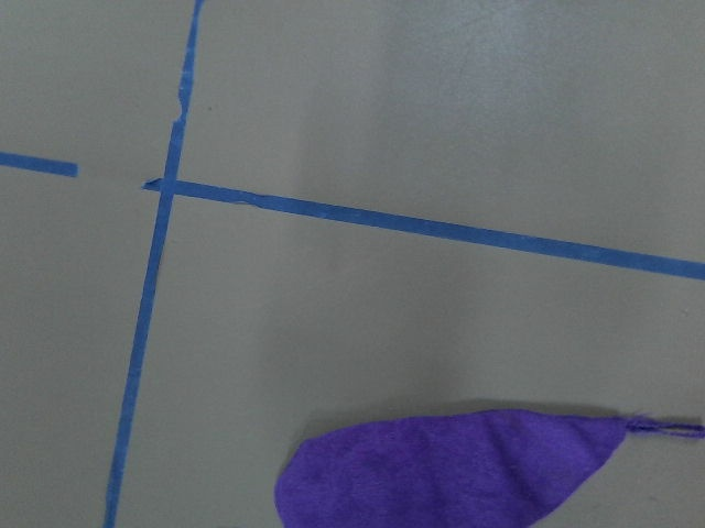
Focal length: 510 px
### Tell me if the surface at (501, 106) is beyond 100 millimeters from the camera. Reply YES or NO.
YES

### which one closer to camera, the surface at (565, 295) or the surface at (55, 201)?
The surface at (565, 295)

### How far does the surface at (55, 201) sit from the surface at (565, 295)? No need to be exact.
351 millimeters

### Estimate depth: the surface at (401, 308). No need to be exact.
324 millimeters

### I'm wondering how far the surface at (401, 308) is from the surface at (307, 293). No need to be exact.
62 millimeters

